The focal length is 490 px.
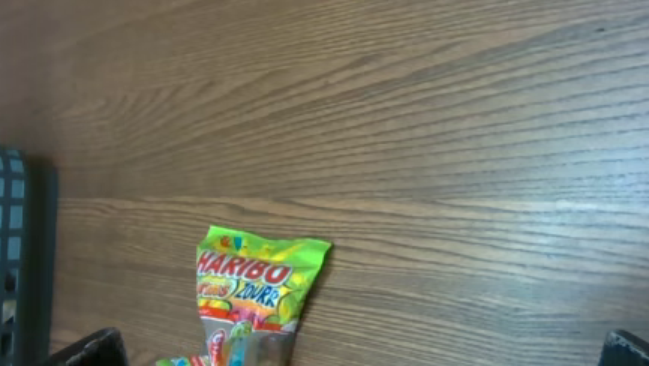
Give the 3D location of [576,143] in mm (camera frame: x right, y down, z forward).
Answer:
(167, -26, 309)

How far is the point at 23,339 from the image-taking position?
60.7cm

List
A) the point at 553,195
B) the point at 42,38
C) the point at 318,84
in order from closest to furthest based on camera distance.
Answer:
the point at 553,195
the point at 318,84
the point at 42,38

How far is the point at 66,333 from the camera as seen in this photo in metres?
0.62

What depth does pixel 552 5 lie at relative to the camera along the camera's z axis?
324mm

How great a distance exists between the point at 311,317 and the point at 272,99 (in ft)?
0.66

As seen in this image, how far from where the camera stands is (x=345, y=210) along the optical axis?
406 millimetres

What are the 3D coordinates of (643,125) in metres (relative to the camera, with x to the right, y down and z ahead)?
(0.200, -0.036, 0.288)

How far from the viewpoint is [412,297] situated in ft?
1.20

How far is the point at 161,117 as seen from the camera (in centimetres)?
54.9

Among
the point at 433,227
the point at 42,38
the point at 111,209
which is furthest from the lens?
the point at 42,38

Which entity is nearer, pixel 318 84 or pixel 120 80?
pixel 318 84

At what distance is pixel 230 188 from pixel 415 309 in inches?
8.60

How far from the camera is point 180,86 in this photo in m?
0.54

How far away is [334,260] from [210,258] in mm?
122

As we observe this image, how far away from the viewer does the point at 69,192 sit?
0.64 m

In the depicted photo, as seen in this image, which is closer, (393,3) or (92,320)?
(393,3)

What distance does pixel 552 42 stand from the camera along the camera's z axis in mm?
322

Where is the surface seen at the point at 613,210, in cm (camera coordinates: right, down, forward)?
(18.3, 1.8, 29.4)

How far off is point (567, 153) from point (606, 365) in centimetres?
25.4

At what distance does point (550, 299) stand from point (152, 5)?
52.2cm

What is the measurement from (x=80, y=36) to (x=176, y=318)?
399mm

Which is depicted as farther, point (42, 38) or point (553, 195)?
point (42, 38)
